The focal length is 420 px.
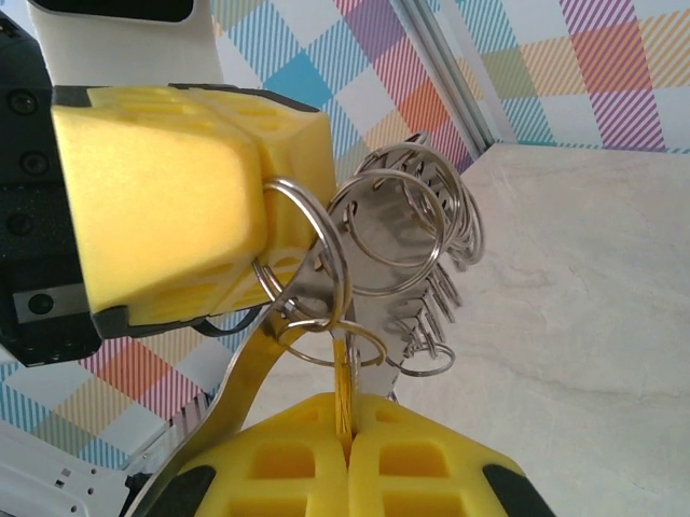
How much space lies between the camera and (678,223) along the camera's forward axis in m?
0.451

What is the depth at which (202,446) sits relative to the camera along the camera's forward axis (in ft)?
0.230

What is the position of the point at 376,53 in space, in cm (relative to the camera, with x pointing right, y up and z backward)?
(6.4, 35.8, -72.9)

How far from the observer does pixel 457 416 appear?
1.449 ft

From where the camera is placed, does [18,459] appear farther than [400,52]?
No

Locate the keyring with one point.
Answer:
[372,215]

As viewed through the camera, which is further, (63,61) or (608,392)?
(608,392)

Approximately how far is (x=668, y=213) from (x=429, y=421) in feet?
1.740

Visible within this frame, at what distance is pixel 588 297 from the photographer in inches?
17.74

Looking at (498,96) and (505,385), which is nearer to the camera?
(505,385)

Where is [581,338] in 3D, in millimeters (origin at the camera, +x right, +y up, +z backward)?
(242, -79, -422)

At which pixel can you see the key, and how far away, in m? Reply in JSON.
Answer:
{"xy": [345, 378], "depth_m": 0.079}

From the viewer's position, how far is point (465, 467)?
62 mm

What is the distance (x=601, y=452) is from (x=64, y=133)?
417 millimetres

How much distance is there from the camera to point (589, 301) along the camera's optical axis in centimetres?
44.8

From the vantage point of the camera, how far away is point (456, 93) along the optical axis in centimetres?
78.8

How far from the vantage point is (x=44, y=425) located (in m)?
0.686

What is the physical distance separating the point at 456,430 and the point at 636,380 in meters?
0.169

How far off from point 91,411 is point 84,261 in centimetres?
78.6
